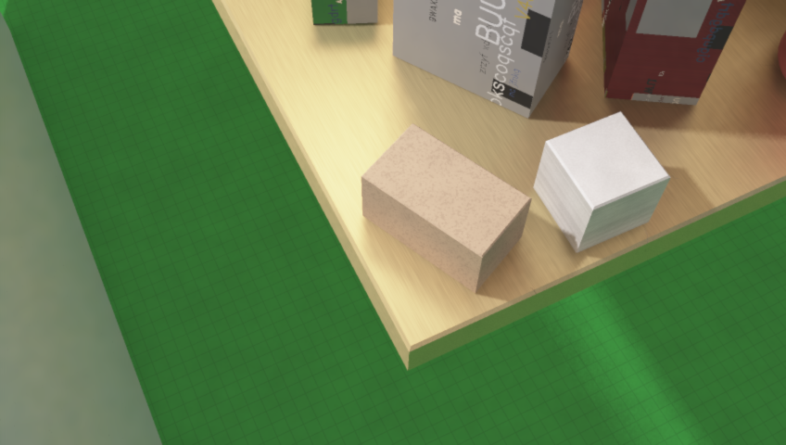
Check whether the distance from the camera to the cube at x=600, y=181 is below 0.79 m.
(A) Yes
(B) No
(A) Yes
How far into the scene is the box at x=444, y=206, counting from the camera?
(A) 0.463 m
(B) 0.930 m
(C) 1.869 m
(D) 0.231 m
(A) 0.463 m
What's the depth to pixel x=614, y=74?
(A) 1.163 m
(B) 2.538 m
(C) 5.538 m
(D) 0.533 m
(D) 0.533 m
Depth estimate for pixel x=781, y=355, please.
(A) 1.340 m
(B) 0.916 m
(A) 1.340 m
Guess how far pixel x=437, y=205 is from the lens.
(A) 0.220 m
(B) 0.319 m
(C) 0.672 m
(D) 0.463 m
(D) 0.463 m
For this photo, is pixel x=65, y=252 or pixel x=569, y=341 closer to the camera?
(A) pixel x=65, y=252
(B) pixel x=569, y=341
(A) pixel x=65, y=252
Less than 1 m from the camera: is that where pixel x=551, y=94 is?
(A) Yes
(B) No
(A) Yes
